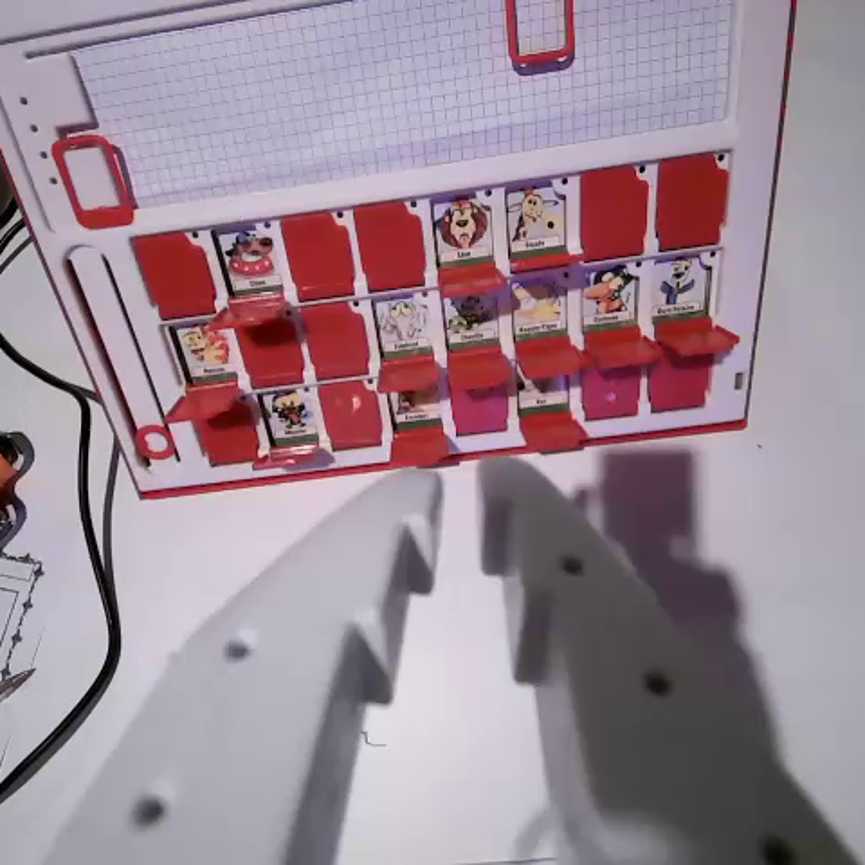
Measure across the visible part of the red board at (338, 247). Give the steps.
True size ≈ 30.5 cm
Edge pixels: (38, 247), (764, 247)
Size in the image = 764 - 38 = 726 px
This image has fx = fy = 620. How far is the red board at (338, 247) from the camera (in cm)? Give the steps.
Distance from the camera = focal length × true size / size in the image = 620 × 30.5 / 726 = 26.0 cm
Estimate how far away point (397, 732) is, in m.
0.285
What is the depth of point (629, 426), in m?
0.304
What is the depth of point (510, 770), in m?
0.275
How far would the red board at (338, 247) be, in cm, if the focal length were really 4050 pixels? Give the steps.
Distance from the camera = focal length × true size / size in the image = 4050 × 30.5 / 726 = 170.1 cm
